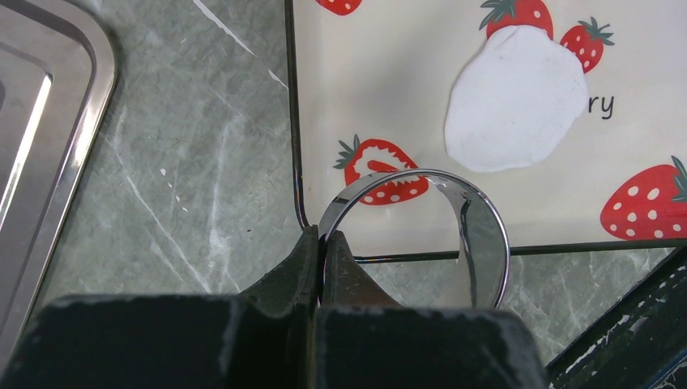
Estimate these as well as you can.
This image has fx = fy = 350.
Q1. Suppose another picture is butted against this photo's left edge. Is the dough nearer that shared border than the opposite edge?
A1. no

Q2. Suppose the image is mirrored across its horizontal midline. Is the dough then left or right of centre?
A2. right

